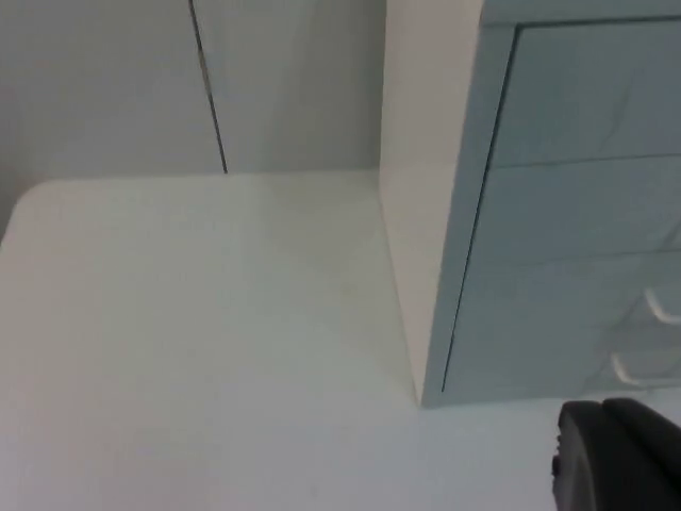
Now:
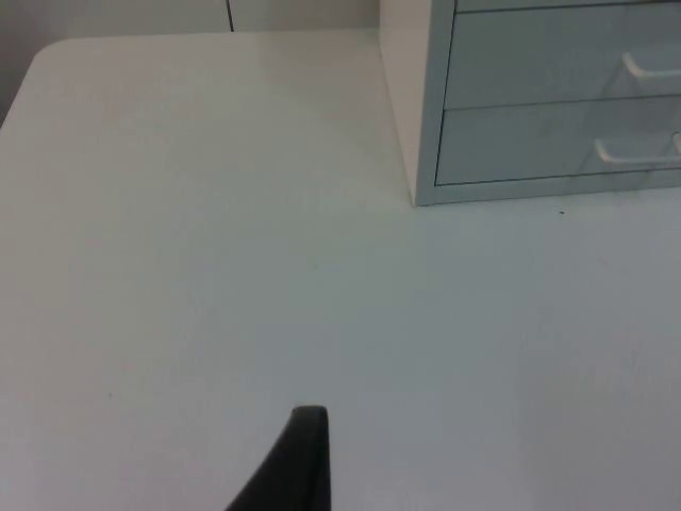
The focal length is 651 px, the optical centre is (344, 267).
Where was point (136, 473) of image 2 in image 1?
out of view
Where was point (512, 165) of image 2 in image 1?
[525, 373]
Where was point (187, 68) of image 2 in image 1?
[180, 219]
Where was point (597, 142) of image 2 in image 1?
[615, 356]
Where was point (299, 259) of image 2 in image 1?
[298, 477]
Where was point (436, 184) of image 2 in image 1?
[444, 389]
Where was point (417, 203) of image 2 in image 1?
[424, 405]
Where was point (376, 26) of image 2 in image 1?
[376, 165]
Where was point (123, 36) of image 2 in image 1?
[113, 177]
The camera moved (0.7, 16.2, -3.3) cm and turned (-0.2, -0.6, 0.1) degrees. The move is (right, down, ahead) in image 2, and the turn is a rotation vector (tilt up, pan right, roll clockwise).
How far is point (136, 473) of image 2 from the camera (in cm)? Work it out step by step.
Same point in image 1: out of view, so can't triangulate
Depth ~ 40.6 cm
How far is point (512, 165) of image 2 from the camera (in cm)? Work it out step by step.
Same point in image 1: (525, 373)
Lens distortion: small
Corrected for the turn = (525, 373) rotated by (0.2, 0.6, -0.1) degrees = (532, 371)
Disparity in y = 371 - 165 = 206 px
Pixels from centre = 371 - 267 = 104 px
Depth = (focal length * move down - pixels from centre * move ahead) / disparity = (651 * 16.2 - 104 * (-3.3)) / 206 = (10546.2 - (-343.2)) / 206 = 10889.4 / 206 = 52.9 cm
